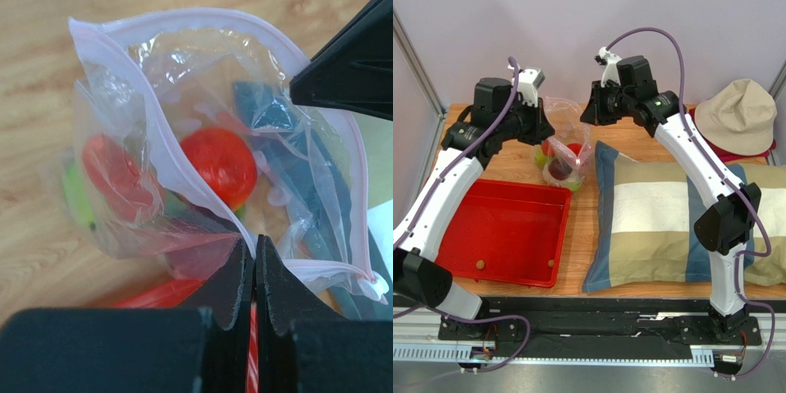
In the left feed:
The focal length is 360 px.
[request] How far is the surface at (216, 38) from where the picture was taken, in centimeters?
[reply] I'd estimate 17.3 centimeters.
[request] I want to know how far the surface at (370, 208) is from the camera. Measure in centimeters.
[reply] Somewhere near 32.2 centimeters.
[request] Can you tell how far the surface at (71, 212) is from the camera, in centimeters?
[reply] 43.2 centimeters, roughly.
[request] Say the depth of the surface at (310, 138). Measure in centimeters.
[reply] Close to 19.0 centimeters.
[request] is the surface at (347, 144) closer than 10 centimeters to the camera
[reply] No.
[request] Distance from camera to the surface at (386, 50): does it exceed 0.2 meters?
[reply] No.
